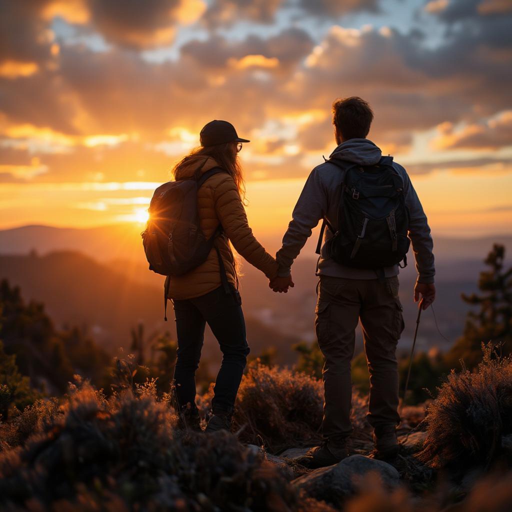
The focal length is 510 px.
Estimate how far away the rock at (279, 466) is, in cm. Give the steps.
Edge pixels: (266, 453), (295, 479)
Real size ≈ 26.6 cm
Apparent size = √((295 − 266)² + (479 − 453)²) = 39 px
Distance from the camera = focal length × real size / apparent size = 510 × 26.6 / 39 = 347.8 cm
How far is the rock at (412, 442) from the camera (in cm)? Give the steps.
Edge pixels: (403, 446), (427, 432)
Real size ≈ 25.5 cm
Apparent size = √((427 − 403)² + (446 − 432)²) = 28 px
Distance from the camera = focal length × real size / apparent size = 510 × 25.5 / 28 = 464.5 cm
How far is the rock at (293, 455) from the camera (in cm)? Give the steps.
Edge pixels: (279, 455), (309, 451)
Real size ≈ 26.7 cm
Apparent size = √((309 − 279)² + (455 − 451)²) = 30 px
Distance from the camera = focal length × real size / apparent size = 510 × 26.7 / 30 = 453.9 cm
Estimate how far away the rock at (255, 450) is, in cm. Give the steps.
Edge pixels: (246, 448), (264, 452)
Real size ≈ 11.5 cm
Apparent size = √((264 − 246)² + (452 − 448)²) = 18 px
Distance from the camera = focal length × real size / apparent size = 510 × 11.5 / 18 = 325.8 cm
